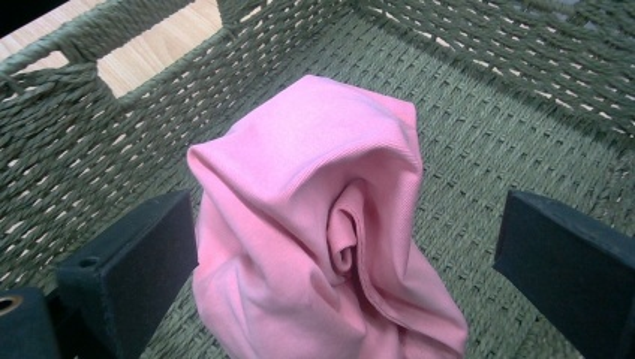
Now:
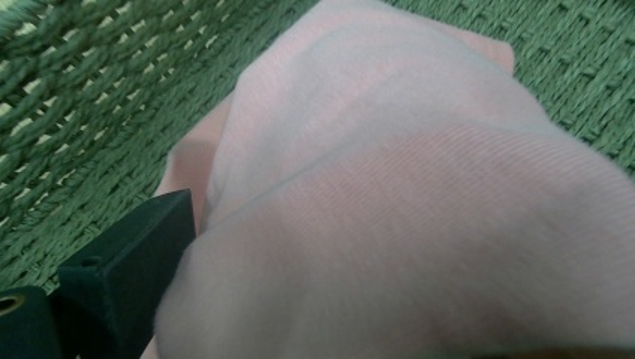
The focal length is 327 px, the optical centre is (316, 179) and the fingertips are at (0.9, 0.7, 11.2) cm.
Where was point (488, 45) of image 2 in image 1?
[400, 105]
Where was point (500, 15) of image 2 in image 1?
[410, 87]
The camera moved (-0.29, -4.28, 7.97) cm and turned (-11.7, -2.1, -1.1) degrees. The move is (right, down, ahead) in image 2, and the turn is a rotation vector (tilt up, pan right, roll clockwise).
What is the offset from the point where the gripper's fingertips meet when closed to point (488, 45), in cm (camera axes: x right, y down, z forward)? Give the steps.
Match in image 1: (400, 105)
Lens distortion: small
Without the rotation = (400, 105) rotated by (11.7, 2.1, 1.1) degrees = (422, 31)
Disparity in x = 422 − 488 = -66 px
Pixels from centre = 422 − 316 = 106 px
Depth = (focal length × move right − pixels from centre × move ahead) ÷ disparity = (327 × (-0.29) − 106 × 7.97) ÷ (-66) = (-94.83 − 844.82) ÷ (-66) = -939.65 ÷ (-66) = 14.2 cm
Right of the camera ≈ 7.6 cm
Down from the camera ≈ -5.9 cm
Offset = (right, down, depth) − fingertips = (7.6, -5.9, 14.2) − (0.9, 0.7, 11.2) = (6.7, -6.6, 3.0) cm
Between the fingers? no
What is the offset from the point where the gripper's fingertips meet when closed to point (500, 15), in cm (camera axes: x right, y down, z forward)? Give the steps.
Match in image 1: (410, 87)
Lens distortion: small
Without the rotation = (410, 87) rotated by (11.7, 2.1, 1.1) degrees = (434, 10)
Disparity in x = 434 − 500 = -66 px
Pixels from centre = 434 − 316 = 118 px
Depth = (focal length × move right − pixels from centre × move ahead) ÷ disparity = (327 × (-0.29) − 118 × 7.97) ÷ (-66) = (-94.83 − 940.46) ÷ (-66) = -1035.29 ÷ (-66) = 15.7 cm
Right of the camera = (x − centre x) × depth ÷ focal length = (500 − 316) × 15.7 ÷ 327 = 8.8 cm
Down from the camera = (y − centre y) × depth ÷ focal length = (15 − 179) × 15.7 ÷ 327 = -7.9 cm
Offset = (right, down, depth) − fingertips = (8.8, -7.9, 15.7) − (0.9, 0.7, 11.2) = (7.9, -8.6, 4.5) cm
Between the fingers? no
